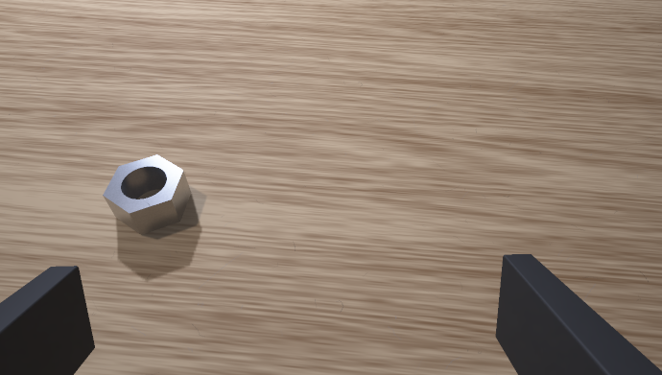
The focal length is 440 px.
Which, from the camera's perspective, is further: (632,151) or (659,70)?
(659,70)

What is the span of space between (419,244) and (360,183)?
46mm

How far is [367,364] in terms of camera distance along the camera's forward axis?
0.17 m

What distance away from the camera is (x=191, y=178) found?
0.760 ft

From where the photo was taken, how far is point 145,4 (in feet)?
1.17

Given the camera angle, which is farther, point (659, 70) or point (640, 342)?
point (659, 70)

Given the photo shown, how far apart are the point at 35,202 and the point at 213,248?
3.83 inches

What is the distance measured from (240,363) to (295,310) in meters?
0.03

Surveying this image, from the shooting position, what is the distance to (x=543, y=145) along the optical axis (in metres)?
0.25

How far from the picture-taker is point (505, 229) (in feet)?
0.69

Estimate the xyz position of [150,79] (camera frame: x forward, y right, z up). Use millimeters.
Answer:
(290, -120, 72)

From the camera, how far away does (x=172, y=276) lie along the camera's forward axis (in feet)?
0.64

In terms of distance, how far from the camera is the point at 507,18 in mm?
346

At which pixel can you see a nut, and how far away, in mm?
(143,182), 220 mm

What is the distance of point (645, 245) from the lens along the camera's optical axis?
0.677 feet

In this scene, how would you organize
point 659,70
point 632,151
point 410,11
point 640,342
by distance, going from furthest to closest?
1. point 410,11
2. point 659,70
3. point 632,151
4. point 640,342

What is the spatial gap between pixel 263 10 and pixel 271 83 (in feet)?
0.33

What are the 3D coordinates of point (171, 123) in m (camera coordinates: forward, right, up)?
(0.261, -0.095, 0.038)
